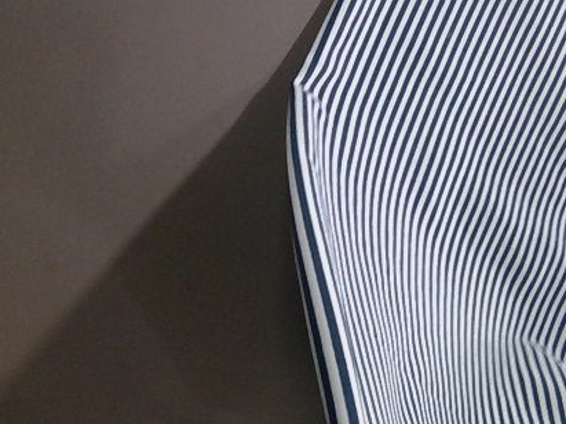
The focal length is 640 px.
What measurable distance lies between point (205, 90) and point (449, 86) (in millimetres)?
125

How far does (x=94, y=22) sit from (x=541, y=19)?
9.16 inches

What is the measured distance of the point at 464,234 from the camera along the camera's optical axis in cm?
33.3

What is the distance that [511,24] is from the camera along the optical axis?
0.34 meters

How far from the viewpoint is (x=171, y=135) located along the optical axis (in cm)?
29.4

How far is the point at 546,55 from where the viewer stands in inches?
13.75

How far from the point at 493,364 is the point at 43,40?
0.26 m

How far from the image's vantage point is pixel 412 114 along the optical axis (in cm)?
32.3

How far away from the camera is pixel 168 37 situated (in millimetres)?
295

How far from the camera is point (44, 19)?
0.28 meters

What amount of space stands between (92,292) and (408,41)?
0.19m

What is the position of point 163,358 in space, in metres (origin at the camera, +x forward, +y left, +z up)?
(0.287, 0.053, -0.066)

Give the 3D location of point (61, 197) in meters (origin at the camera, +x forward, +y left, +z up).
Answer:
(0.280, 0.094, 0.006)

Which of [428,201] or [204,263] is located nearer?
[204,263]

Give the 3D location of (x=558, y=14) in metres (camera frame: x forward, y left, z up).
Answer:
(0.352, -0.153, 0.110)

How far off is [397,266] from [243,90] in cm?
11.2

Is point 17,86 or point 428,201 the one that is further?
point 428,201

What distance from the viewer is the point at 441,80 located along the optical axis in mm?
329

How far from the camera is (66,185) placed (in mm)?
281

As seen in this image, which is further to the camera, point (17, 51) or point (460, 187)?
point (460, 187)

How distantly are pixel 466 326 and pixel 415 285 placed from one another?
40 mm

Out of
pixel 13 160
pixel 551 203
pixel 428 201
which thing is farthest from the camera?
pixel 551 203

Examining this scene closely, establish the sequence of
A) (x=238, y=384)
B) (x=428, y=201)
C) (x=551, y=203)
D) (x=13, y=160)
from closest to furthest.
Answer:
(x=13, y=160)
(x=238, y=384)
(x=428, y=201)
(x=551, y=203)
